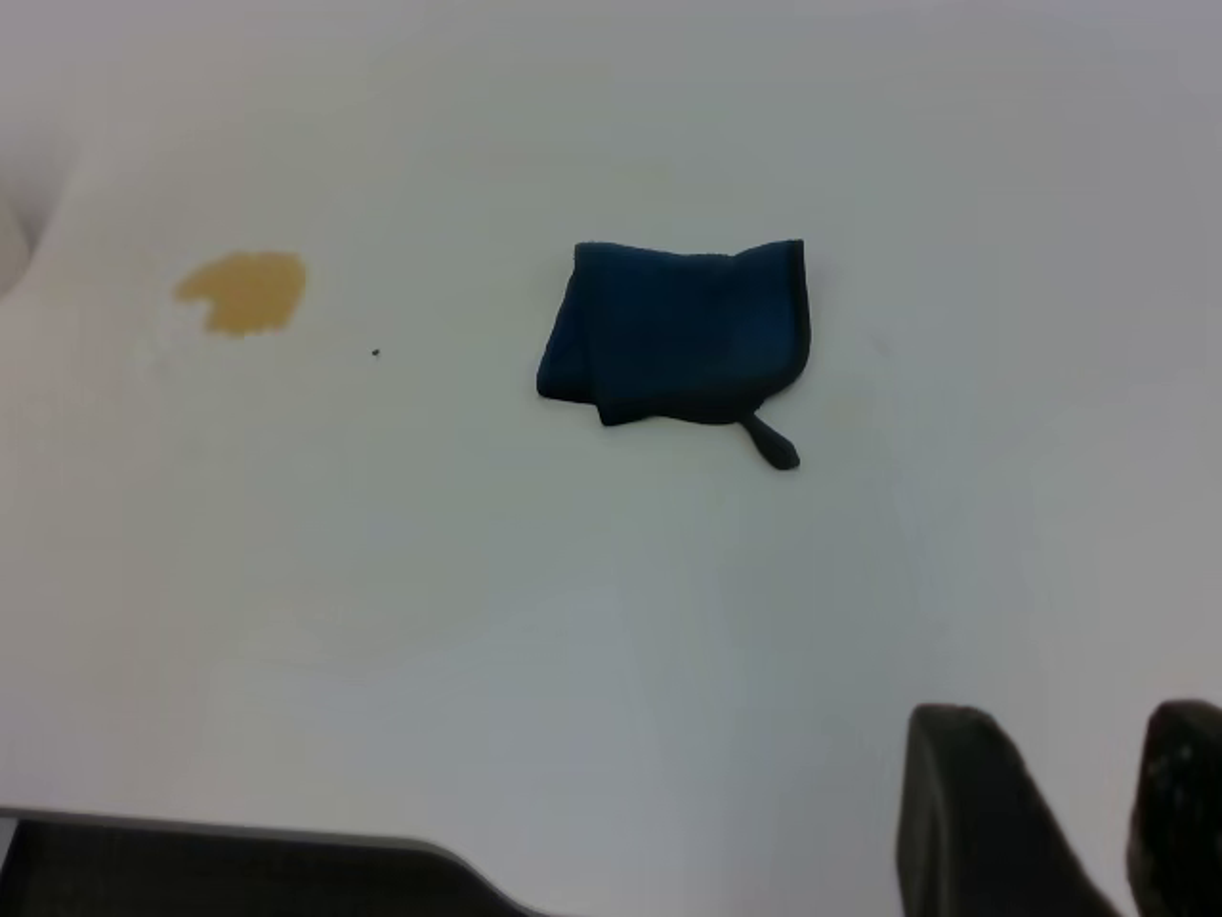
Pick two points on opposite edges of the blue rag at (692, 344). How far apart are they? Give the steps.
True size: about 12.8 cm
Opposite edges: (553, 331), (807, 356)
Apparent size = sqrt((807 - 553)^2 + (356 - 331)^2) = 255 px
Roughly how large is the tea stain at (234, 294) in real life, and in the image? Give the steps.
True size: about 7.1 cm
Opposite edges: (174, 294), (302, 294)
Apparent size = 302 - 174 = 128 px
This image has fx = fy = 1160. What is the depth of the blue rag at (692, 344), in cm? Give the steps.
Distance from the camera = focal length * true size / apparent size = 1160 * 12.8 / 255 = 58.2 cm
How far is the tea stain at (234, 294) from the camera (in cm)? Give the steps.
Distance from the camera = focal length * true size / apparent size = 1160 * 7.1 / 128 = 64.3 cm
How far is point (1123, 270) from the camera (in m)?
0.610
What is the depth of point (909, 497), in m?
0.539
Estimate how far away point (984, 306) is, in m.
0.602
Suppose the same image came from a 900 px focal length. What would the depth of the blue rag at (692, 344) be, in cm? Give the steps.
Distance from the camera = focal length * true size / apparent size = 900 * 12.8 / 255 = 45.2 cm
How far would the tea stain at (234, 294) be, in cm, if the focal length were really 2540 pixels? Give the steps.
Distance from the camera = focal length * true size / apparent size = 2540 * 7.1 / 128 = 140.9 cm
